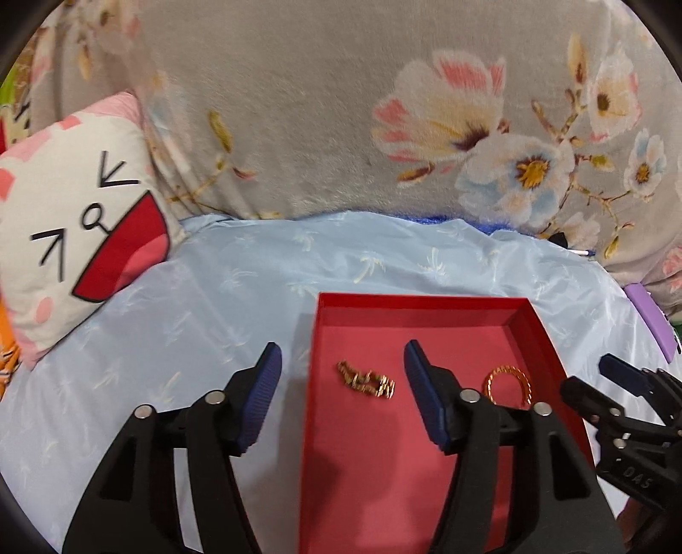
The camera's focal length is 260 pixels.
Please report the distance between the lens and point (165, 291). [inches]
11.1 inches.
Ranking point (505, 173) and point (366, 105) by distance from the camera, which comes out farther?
Point (505, 173).
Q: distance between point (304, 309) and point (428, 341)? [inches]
5.5 inches.
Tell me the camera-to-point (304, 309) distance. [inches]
11.3 inches.
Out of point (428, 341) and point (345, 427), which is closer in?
Point (345, 427).
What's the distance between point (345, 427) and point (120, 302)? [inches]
12.9 inches.
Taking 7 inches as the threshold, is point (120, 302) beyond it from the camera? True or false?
True.
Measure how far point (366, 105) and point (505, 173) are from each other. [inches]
9.2 inches.
